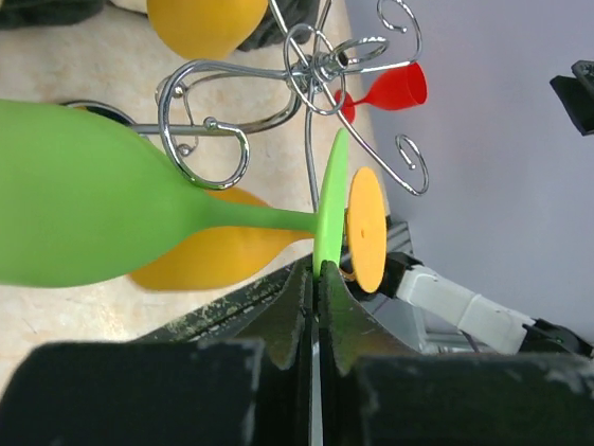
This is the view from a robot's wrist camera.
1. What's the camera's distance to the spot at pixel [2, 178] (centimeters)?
14.3 cm
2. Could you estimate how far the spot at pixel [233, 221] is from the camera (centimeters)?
16.6 cm
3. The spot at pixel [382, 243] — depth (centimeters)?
27.3 cm
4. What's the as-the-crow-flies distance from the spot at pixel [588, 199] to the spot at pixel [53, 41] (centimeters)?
86.8 cm
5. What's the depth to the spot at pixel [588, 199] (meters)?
0.741 m
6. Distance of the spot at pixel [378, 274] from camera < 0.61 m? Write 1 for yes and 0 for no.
1
